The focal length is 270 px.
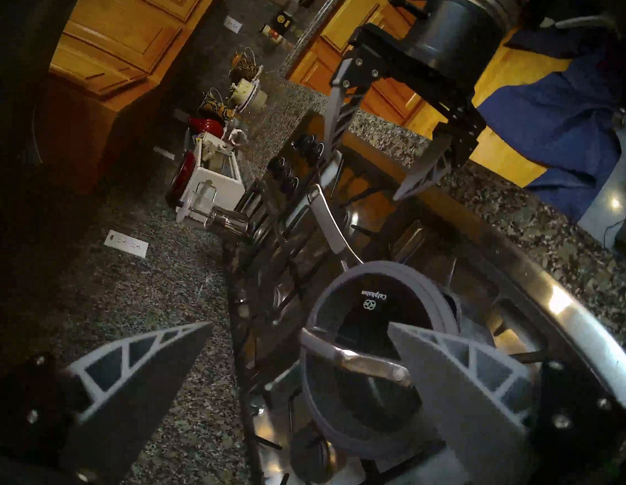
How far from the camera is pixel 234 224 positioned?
2.452 feet

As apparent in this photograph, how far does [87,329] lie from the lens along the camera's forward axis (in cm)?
44.9

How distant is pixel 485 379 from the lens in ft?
0.238

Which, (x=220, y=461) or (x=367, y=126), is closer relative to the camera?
(x=220, y=461)

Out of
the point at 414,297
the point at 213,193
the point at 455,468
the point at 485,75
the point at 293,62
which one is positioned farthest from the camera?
the point at 485,75

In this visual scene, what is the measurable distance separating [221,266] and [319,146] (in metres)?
0.513

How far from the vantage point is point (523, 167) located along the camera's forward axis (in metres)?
1.116

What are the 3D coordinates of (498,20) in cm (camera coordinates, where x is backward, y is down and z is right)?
(-17.3, -17.3, 14.6)

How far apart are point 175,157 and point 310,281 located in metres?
1.246

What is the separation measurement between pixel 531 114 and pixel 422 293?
4.822 feet

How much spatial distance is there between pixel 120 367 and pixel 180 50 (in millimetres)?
1741

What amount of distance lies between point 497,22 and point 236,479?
0.703 m

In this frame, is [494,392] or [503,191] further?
[503,191]

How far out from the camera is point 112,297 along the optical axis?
0.542 meters

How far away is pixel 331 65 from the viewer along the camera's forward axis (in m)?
1.368

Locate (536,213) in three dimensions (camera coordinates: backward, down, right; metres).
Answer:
(-0.264, -0.032, 0.235)

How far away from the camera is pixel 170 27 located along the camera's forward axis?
1214 millimetres

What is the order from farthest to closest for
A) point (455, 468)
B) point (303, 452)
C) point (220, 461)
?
1. point (220, 461)
2. point (303, 452)
3. point (455, 468)

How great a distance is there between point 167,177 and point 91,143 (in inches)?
19.34

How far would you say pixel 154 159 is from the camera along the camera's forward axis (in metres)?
1.191

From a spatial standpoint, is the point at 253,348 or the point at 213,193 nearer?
the point at 253,348

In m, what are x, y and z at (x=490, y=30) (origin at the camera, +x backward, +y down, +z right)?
(-0.177, -0.165, 0.139)

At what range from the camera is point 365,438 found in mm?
179
